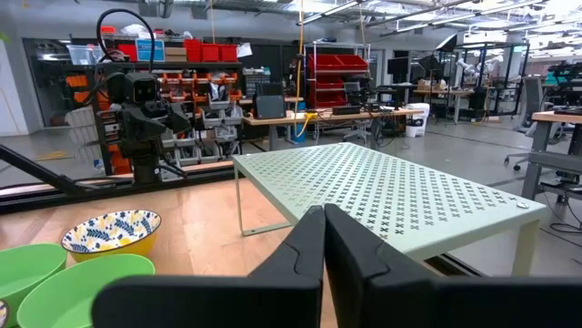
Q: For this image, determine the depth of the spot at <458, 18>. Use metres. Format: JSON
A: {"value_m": 4.92}
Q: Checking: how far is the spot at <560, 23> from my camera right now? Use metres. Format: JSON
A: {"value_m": 4.59}
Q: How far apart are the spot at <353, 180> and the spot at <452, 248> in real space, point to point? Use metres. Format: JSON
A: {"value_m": 0.14}
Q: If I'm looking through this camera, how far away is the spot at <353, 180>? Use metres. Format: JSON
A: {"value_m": 0.34}
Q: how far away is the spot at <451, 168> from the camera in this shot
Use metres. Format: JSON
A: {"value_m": 3.31}
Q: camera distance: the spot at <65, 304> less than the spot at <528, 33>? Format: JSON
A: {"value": true}
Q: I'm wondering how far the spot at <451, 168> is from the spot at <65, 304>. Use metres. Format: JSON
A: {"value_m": 3.62}
